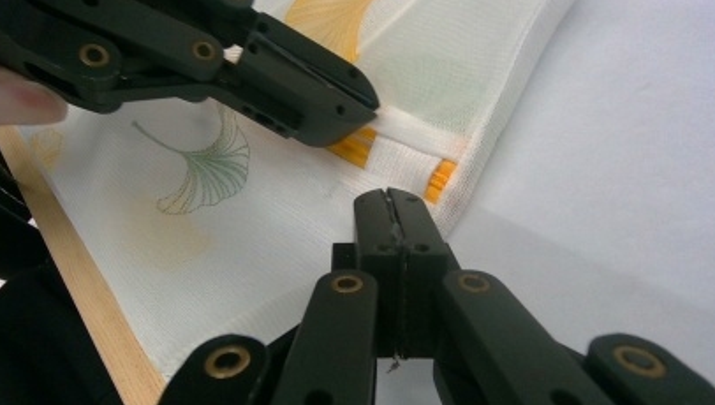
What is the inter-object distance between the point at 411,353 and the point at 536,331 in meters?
0.028

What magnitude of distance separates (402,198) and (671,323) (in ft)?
0.199

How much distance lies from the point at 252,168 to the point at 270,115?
3.9cm

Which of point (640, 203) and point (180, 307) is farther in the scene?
point (180, 307)

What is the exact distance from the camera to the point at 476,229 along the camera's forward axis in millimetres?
99

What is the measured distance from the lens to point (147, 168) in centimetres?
16.5

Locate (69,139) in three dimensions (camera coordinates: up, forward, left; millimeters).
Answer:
(34, 202, 155)

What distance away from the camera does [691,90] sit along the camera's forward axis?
9.2 cm

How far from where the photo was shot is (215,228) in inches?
5.42

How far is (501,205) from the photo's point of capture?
0.099m

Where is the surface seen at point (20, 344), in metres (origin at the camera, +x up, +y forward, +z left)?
(-0.103, 0.274, 0.245)

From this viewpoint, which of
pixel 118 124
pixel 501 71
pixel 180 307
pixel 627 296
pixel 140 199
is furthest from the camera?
pixel 118 124

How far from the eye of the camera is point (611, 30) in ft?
0.344

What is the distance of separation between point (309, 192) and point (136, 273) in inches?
3.18

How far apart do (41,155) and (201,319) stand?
0.530 feet

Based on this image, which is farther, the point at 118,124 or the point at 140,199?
the point at 118,124

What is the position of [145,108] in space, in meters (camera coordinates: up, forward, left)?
(0.045, 0.181, 0.102)

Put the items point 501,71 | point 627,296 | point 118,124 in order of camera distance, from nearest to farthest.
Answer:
point 627,296, point 501,71, point 118,124

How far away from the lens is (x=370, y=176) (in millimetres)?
119

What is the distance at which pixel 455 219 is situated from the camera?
0.334 ft

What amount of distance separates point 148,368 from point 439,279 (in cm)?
14.5

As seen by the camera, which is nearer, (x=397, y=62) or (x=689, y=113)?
(x=689, y=113)

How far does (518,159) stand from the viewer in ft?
0.333
